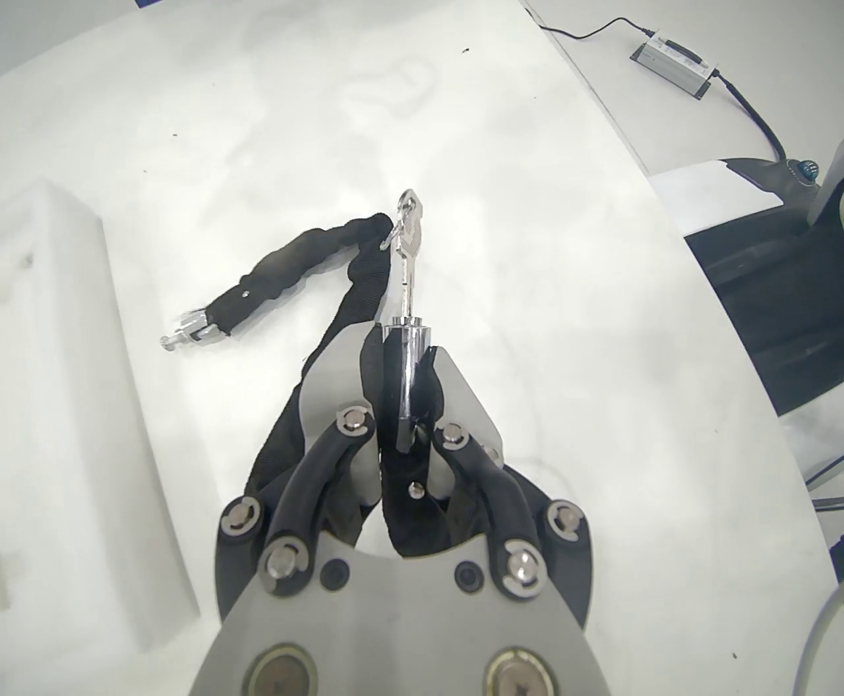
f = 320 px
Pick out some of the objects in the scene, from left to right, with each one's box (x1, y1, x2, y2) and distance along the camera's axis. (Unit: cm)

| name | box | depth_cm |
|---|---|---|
| silver metal key | [382, 189, 431, 453] | 13.7 |
| silver power adapter | [630, 31, 716, 100] | 96.6 |

